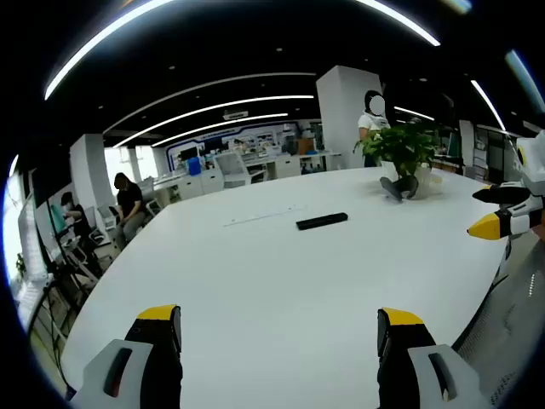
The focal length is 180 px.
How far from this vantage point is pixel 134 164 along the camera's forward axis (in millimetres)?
3336

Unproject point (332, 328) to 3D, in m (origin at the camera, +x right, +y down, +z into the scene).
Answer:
(0.069, 0.148, 0.204)

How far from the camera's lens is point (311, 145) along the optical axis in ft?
9.790

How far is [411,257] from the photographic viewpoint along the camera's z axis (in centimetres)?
29.2

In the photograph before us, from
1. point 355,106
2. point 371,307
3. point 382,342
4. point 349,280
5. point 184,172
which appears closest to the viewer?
point 382,342

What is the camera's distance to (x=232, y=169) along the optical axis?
200.8 centimetres

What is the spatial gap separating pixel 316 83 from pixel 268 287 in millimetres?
3951

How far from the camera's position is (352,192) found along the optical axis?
0.707 m

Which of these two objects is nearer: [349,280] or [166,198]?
[349,280]

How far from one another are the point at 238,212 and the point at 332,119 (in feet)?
9.929

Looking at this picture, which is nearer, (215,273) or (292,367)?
(292,367)

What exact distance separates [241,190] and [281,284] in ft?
2.633

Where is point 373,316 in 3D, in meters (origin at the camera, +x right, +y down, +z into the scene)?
(0.130, 0.138, 0.204)

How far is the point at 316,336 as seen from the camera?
0.644 ft

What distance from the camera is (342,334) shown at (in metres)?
0.191

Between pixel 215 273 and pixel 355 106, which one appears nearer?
pixel 215 273

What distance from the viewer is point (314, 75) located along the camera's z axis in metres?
2.810

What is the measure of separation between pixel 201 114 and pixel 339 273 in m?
5.359

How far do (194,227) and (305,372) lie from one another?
1.908 ft

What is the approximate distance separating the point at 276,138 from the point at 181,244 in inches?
182.64

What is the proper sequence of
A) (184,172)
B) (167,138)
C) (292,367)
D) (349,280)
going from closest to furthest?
1. (292,367)
2. (349,280)
3. (184,172)
4. (167,138)

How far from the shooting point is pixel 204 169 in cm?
316.5

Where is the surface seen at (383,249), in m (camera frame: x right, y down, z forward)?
(0.220, 0.065, 0.340)
